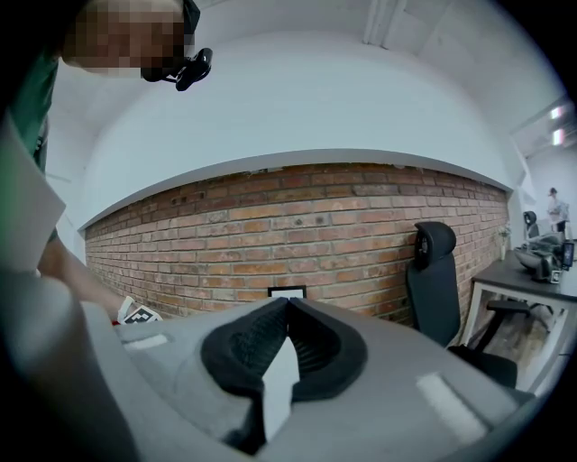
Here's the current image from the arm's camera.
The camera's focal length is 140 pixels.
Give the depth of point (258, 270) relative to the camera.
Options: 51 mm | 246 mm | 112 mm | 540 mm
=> 540 mm
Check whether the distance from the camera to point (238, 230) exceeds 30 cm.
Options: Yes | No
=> Yes
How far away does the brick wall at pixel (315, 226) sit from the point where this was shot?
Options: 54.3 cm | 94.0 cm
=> 54.3 cm
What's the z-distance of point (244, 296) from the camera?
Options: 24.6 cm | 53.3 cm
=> 53.3 cm
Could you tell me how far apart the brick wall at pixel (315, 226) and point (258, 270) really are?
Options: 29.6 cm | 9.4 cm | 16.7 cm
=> 29.6 cm
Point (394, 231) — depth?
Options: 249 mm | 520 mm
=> 520 mm
